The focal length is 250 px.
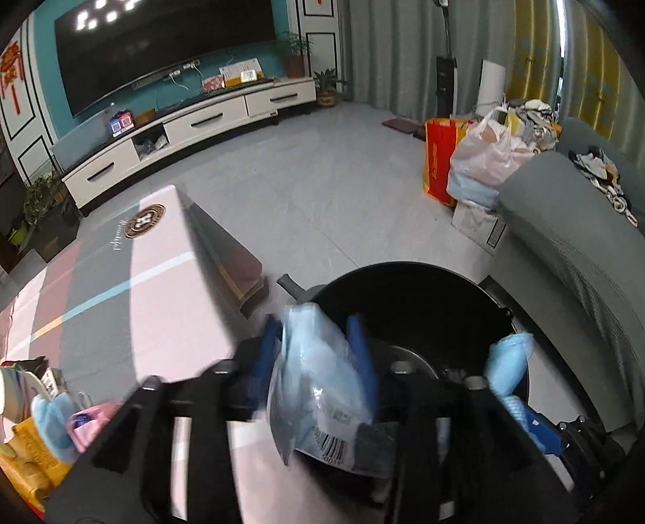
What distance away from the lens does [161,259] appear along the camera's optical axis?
270 mm

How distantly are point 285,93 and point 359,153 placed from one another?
86.6 centimetres

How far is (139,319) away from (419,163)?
1.383 m

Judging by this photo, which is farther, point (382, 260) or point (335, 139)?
point (335, 139)

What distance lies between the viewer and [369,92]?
6.308 feet

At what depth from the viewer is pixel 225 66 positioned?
1.392 meters

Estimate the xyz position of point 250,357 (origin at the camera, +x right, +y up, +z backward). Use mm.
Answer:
(-25, -39, -91)

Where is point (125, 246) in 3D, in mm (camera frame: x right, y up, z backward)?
(-279, 19, -294)

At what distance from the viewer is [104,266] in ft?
0.892

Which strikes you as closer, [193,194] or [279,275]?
[279,275]

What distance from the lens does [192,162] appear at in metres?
1.434

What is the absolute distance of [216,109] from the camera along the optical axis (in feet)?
4.537

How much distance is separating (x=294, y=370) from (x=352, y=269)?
674mm

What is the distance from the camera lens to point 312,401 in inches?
3.89

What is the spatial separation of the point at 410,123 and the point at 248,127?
1.259 metres

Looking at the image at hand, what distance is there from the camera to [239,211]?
101.7 cm

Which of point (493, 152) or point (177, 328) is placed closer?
point (177, 328)
